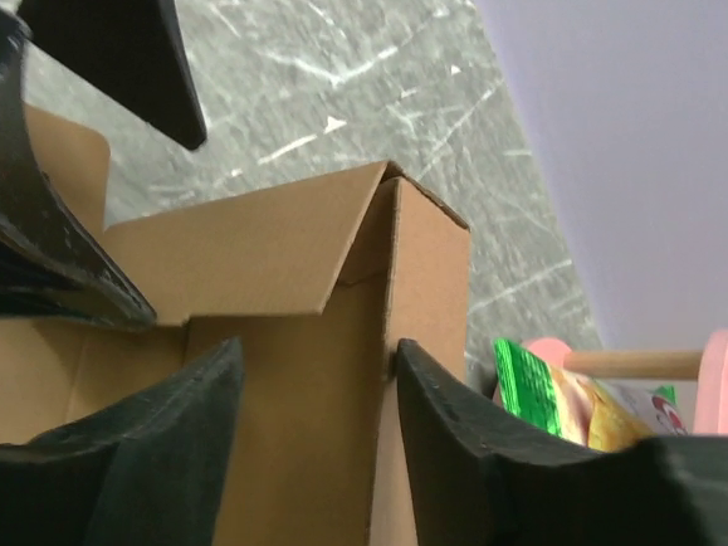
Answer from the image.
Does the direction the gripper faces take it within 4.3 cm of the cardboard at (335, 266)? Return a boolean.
true
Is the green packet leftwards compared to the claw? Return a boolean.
false
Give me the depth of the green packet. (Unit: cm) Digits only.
42.5
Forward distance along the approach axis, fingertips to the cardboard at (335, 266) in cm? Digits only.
1.2
